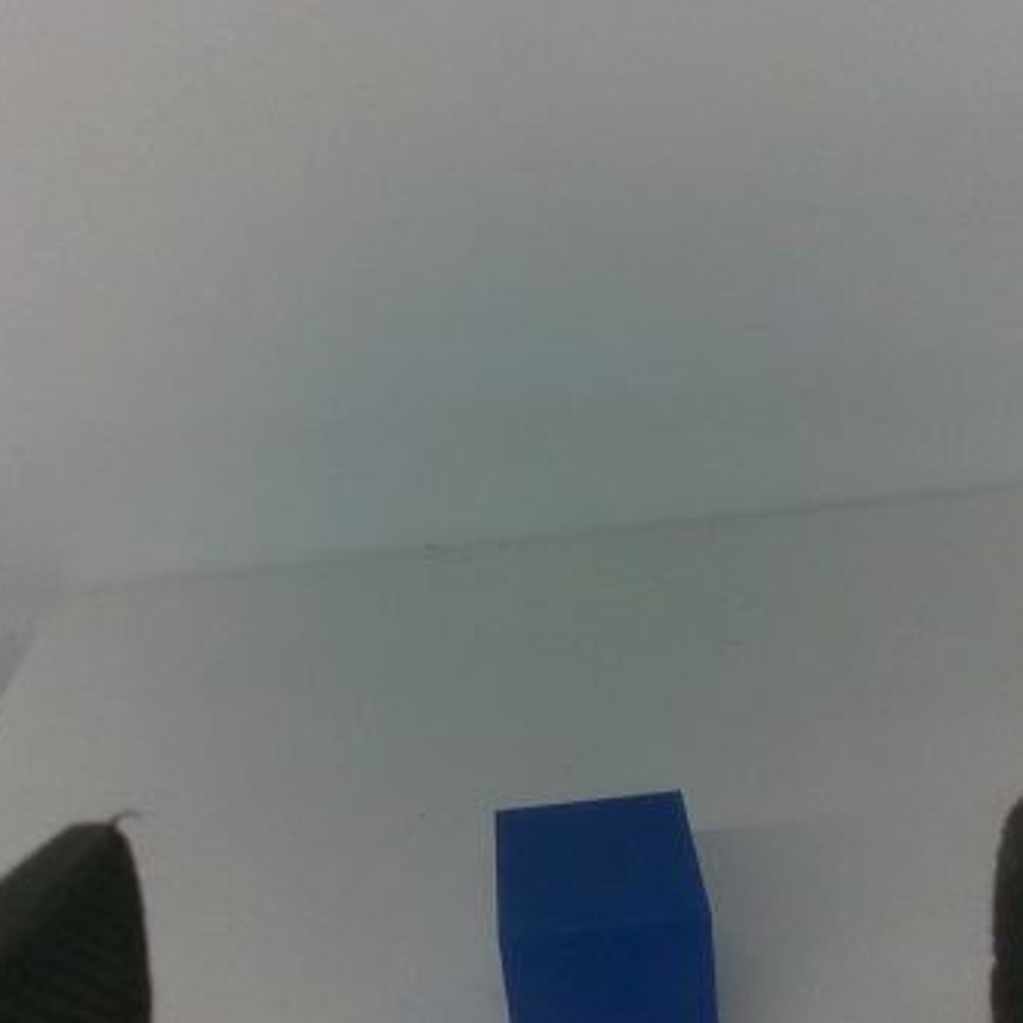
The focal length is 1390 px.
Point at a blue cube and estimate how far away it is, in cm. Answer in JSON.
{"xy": [602, 898], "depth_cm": 32.6}
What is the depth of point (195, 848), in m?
0.457
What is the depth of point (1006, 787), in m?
0.438
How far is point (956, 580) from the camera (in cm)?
56.7
